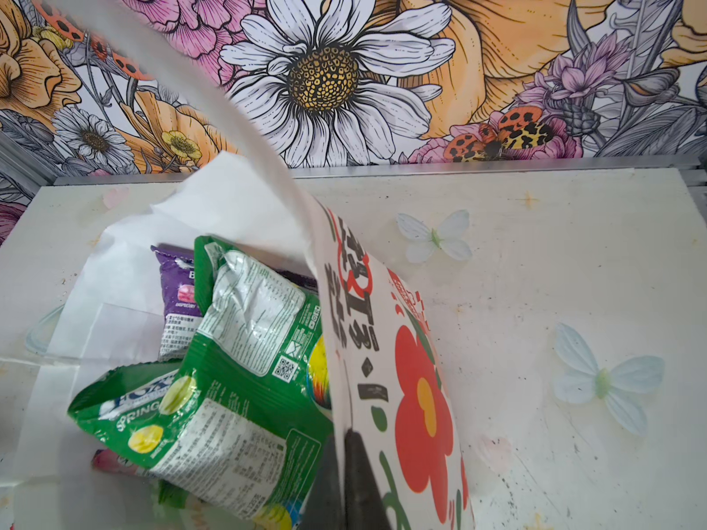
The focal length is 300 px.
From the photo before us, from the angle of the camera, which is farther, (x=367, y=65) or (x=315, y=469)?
(x=367, y=65)

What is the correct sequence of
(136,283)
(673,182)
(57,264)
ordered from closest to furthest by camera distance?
(136,283), (673,182), (57,264)

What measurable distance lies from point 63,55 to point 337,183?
0.417m

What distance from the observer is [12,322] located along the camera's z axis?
443mm

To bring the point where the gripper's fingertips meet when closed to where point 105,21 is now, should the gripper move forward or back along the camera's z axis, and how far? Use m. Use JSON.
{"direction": "back", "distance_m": 0.038}

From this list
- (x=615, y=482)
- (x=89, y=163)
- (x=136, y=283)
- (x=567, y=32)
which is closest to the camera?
(x=136, y=283)

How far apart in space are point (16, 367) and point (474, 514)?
2.048 ft

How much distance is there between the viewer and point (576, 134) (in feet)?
1.518

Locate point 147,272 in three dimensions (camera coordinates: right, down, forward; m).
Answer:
(-0.137, 0.005, 0.193)

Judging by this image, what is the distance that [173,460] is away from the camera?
0.138 meters

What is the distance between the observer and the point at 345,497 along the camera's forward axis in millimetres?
63

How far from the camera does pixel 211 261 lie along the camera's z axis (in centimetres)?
16.6

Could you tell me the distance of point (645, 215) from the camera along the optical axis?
412mm

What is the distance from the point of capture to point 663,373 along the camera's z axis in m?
0.321

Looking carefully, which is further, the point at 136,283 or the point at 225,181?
the point at 136,283

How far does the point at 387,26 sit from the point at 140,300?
37.7cm

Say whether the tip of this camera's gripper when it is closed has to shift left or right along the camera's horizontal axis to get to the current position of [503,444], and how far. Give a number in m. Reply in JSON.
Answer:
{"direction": "right", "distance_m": 0.159}

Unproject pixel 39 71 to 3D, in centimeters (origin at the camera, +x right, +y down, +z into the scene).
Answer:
(-46.7, -26.9, 44.1)

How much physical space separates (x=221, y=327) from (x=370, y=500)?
0.122m

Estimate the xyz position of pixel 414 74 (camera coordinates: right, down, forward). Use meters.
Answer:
(0.079, -0.233, 0.406)

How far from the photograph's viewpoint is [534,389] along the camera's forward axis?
0.326m

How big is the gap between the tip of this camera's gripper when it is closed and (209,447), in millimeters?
91

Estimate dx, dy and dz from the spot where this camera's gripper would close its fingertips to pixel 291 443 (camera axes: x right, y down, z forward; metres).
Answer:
(-0.031, 0.040, 0.072)

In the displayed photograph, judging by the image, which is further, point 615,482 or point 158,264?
point 615,482

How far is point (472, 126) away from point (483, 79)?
65 millimetres

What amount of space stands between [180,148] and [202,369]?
1.711 feet

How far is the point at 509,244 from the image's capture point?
413mm
